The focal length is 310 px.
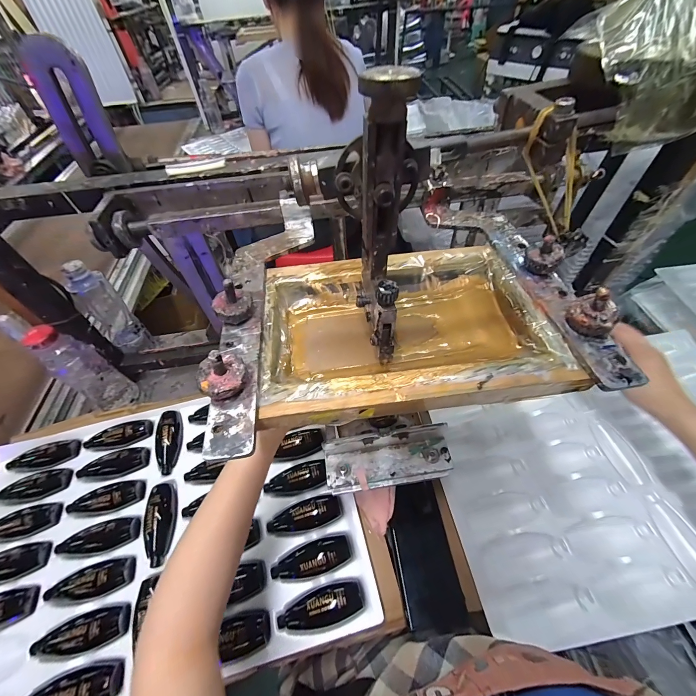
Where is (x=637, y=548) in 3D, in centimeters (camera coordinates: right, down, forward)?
(37.3, 25.9, 39.3)

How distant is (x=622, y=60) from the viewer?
0.584ft

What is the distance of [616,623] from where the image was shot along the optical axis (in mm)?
346

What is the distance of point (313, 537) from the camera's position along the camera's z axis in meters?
0.414

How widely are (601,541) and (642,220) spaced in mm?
479

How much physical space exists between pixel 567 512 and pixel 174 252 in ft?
2.067

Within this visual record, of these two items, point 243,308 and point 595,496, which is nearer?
point 243,308

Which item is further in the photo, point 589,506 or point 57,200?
point 589,506

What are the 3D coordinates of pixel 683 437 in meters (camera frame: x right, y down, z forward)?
(0.397, 0.106, 0.361)

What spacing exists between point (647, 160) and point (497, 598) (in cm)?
62.8

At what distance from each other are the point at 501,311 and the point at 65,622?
63.6cm

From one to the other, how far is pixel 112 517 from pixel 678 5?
0.735 metres

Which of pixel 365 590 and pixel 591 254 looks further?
pixel 591 254

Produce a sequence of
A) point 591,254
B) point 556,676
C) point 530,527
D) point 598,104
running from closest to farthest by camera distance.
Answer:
point 598,104, point 556,676, point 530,527, point 591,254

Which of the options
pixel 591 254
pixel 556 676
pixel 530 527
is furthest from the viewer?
pixel 591 254

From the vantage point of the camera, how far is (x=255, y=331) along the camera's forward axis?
0.809 ft

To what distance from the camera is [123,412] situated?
0.563m

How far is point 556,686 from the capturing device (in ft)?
0.714

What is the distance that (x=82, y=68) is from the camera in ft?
1.052

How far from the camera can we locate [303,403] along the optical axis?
211 millimetres

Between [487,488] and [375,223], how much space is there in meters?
0.415

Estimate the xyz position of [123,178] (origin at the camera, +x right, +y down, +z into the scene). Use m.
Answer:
(-0.257, -0.195, 0.351)

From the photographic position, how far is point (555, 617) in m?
0.353
